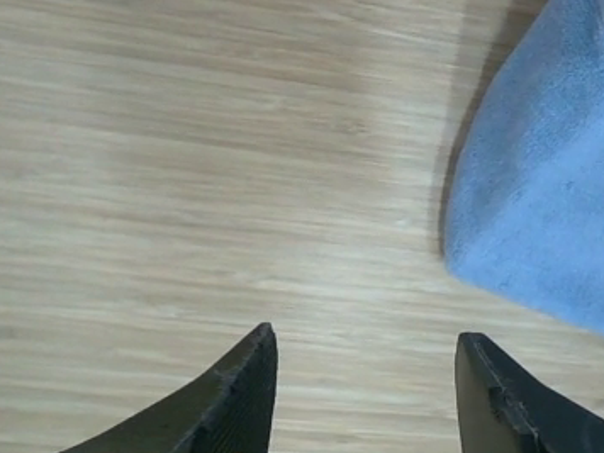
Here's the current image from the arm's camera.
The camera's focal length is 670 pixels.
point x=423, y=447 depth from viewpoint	31 centimeters
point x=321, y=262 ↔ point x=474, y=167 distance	7 centimeters
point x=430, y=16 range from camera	26 centimeters
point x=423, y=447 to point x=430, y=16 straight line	19 centimeters
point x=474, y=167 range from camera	26 centimeters
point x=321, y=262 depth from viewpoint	28 centimeters
